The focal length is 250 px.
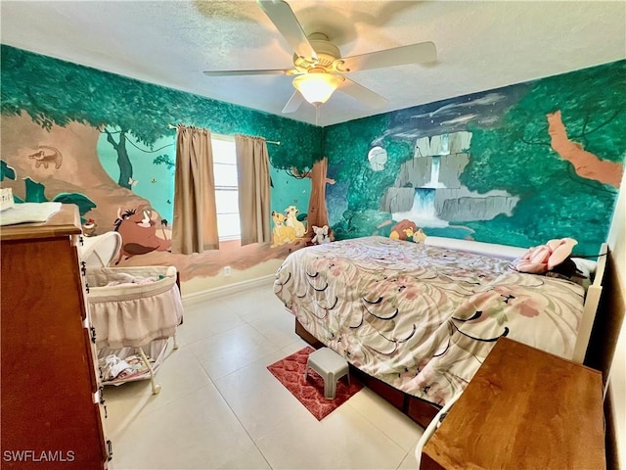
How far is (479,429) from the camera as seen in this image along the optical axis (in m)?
0.61

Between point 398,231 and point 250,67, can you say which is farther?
point 398,231

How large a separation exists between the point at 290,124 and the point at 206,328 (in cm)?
284

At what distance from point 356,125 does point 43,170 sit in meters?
3.37

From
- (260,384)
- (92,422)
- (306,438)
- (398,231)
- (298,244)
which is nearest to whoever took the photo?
(92,422)

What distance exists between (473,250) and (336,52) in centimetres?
214

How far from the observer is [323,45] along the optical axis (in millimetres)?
1539

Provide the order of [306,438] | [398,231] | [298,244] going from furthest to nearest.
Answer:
1. [298,244]
2. [398,231]
3. [306,438]

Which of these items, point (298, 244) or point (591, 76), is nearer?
point (591, 76)

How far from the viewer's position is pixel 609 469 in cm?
66

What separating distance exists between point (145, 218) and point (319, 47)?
2.30 meters

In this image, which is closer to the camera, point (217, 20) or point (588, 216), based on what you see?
point (217, 20)

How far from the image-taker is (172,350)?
7.04ft

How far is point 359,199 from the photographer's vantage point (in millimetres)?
3656

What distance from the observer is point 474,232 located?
102 inches

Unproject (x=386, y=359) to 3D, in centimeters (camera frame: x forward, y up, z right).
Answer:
(155, -78, 46)

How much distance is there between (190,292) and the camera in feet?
9.79

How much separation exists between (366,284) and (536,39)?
194cm

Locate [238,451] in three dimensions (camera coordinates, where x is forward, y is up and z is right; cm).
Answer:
(134, -116, -40)

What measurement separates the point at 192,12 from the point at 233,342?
2.42 meters

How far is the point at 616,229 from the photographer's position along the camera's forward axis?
5.25ft

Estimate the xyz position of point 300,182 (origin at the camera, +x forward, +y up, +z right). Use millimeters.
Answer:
(3859, 810, -189)

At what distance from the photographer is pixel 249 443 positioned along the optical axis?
4.55ft
